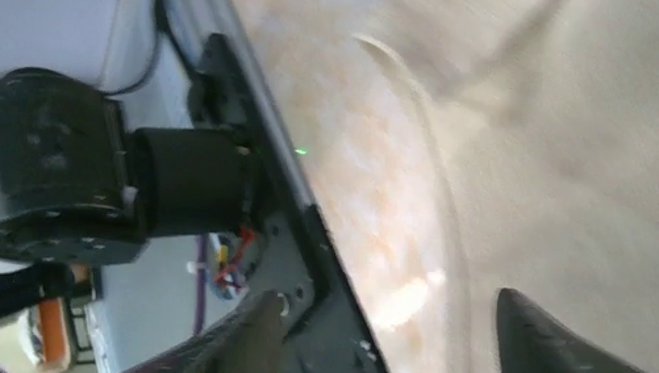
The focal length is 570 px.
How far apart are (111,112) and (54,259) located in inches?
3.04

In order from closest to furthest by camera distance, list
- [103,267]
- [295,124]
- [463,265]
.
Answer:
[463,265], [295,124], [103,267]

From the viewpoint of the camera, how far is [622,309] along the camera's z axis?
6.29 inches

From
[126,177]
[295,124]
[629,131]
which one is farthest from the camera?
[295,124]

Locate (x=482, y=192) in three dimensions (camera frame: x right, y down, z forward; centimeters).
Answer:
(5.7, 0.2, 20.7)

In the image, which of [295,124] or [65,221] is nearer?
[65,221]

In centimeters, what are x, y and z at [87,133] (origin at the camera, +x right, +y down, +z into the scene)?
(-11.1, -2.4, 28.2)

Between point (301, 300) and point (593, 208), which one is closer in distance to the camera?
point (593, 208)

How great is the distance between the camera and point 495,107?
7.88 inches

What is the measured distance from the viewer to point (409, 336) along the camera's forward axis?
0.809ft

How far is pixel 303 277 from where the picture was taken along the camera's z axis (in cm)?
30.2

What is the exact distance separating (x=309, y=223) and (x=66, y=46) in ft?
1.388

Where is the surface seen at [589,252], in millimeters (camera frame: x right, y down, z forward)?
(82, 21, 169)

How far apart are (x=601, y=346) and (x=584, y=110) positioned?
0.074 meters

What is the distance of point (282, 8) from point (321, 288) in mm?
156

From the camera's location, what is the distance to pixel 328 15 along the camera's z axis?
29.0 centimetres

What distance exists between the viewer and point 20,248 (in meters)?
0.271

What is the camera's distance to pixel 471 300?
213 millimetres

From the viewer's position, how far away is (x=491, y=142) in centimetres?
20.2

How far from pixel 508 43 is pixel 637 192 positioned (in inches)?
2.75

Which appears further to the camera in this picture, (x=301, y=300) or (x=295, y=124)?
(x=295, y=124)

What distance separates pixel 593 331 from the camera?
0.168 meters

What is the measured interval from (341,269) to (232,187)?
8.2 centimetres
